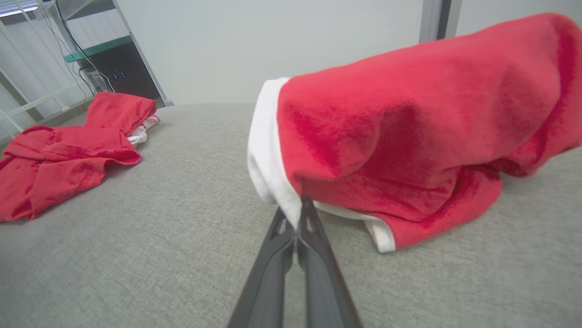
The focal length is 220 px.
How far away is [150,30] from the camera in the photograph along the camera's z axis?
76.7 cm

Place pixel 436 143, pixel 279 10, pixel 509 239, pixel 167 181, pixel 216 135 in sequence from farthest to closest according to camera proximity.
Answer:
pixel 279 10
pixel 216 135
pixel 167 181
pixel 509 239
pixel 436 143

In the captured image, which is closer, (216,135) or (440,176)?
(440,176)

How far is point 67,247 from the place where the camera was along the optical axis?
0.561ft

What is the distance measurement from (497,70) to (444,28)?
516mm

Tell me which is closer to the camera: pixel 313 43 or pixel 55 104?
pixel 313 43

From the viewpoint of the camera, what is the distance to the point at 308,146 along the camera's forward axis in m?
0.08

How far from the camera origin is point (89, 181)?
8.96 inches

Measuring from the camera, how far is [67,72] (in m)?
1.84

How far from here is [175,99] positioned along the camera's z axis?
0.95 meters

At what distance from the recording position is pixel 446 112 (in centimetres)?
7.6

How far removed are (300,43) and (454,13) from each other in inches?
13.13

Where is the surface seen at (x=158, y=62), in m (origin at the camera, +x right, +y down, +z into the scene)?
(-0.517, -0.466, 0.852)

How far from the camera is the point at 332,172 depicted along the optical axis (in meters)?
0.09

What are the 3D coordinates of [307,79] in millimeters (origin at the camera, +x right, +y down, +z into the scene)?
(6, -41, 89)

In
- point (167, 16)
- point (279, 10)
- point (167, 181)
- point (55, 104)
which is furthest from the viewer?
point (55, 104)

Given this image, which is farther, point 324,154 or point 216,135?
point 216,135

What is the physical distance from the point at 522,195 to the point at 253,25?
0.69 meters

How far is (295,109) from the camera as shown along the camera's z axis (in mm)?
82

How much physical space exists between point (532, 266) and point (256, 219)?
0.462ft

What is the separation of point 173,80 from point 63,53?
115.9 cm

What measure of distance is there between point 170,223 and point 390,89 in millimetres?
162

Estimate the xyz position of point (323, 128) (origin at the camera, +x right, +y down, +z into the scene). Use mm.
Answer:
(11, -19, 80)
